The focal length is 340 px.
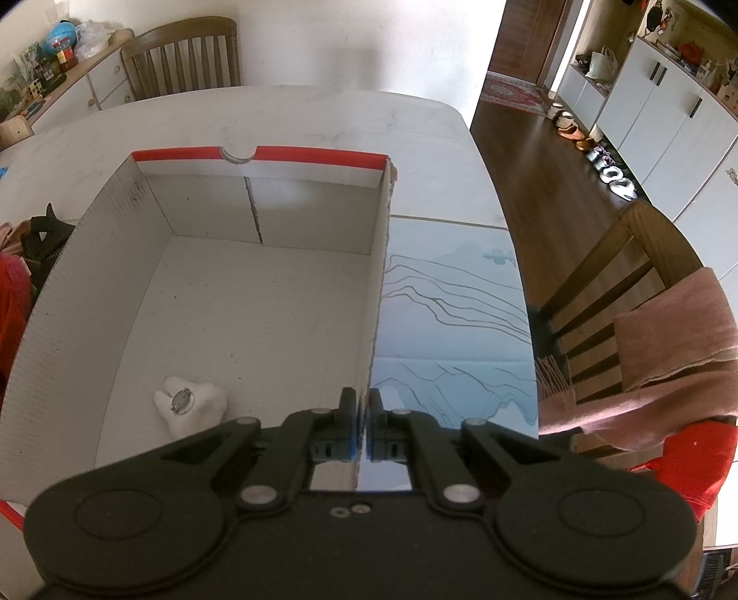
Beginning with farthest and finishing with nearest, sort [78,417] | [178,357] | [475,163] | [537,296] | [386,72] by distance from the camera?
[537,296] > [386,72] > [475,163] > [178,357] > [78,417]

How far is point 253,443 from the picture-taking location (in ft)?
0.262

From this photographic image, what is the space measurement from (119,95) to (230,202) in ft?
3.624

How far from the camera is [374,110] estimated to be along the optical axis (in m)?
0.420

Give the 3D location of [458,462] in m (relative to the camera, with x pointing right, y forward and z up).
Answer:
(0.020, 0.067, -0.031)

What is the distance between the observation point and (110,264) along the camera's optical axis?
21.2cm

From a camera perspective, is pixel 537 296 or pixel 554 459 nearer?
pixel 554 459

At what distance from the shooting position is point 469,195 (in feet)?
1.148

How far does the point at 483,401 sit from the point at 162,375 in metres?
0.253

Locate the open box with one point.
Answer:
(376, 286)

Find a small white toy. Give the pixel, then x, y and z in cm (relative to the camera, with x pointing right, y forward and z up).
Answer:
(189, 406), at (-11.6, 20.1, -5.9)

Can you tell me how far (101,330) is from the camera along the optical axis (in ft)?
0.685

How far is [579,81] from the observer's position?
171.3 cm

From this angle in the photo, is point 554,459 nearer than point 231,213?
Yes

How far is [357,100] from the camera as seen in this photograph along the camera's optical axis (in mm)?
429

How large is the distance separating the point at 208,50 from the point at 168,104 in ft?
2.160

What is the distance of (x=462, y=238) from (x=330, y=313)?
151mm

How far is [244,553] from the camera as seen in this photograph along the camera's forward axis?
4.1cm

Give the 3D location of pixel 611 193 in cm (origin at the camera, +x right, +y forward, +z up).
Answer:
(151.8, 160.9, 77.1)
